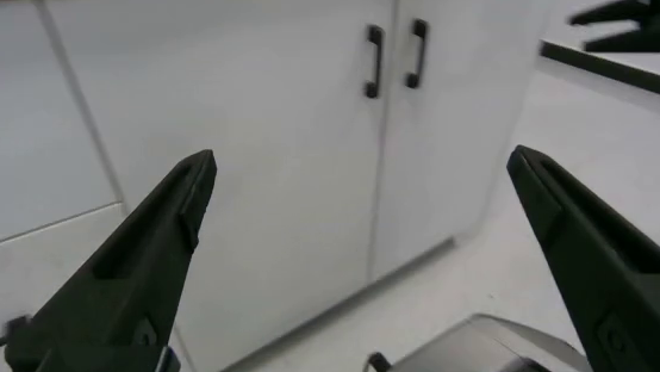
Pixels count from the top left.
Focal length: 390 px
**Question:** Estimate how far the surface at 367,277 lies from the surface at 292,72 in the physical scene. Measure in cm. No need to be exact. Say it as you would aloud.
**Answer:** fifty-three centimetres

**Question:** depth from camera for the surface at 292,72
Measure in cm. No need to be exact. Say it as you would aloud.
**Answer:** fifty centimetres

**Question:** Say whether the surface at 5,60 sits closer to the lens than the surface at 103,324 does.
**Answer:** no

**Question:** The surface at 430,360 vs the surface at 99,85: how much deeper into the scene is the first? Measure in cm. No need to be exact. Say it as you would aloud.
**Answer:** twenty-four centimetres

